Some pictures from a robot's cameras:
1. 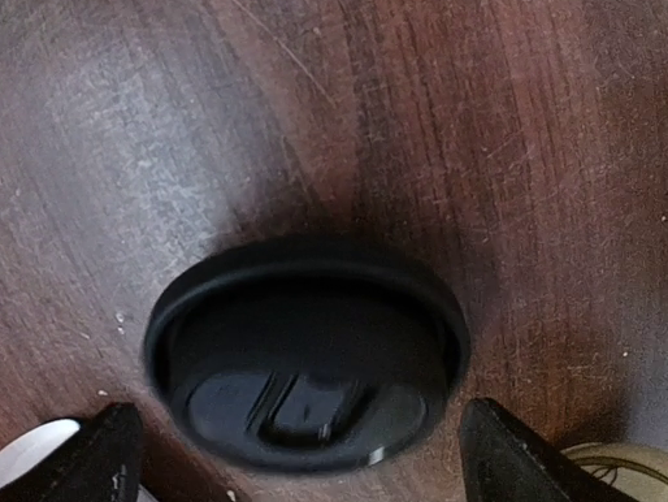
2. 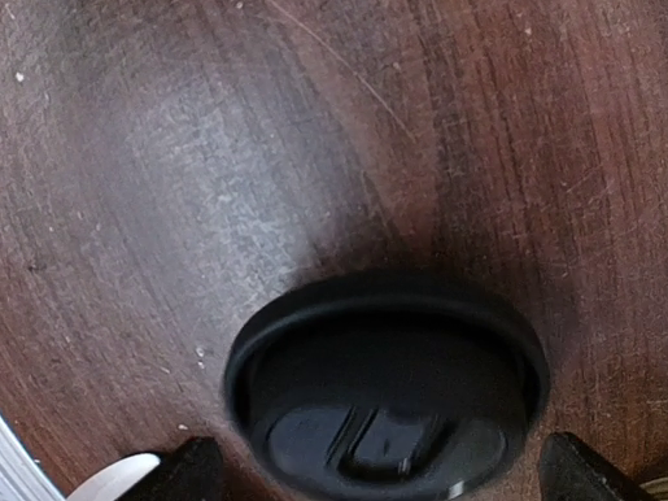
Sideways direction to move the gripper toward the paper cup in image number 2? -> Left.
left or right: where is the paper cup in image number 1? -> Left.
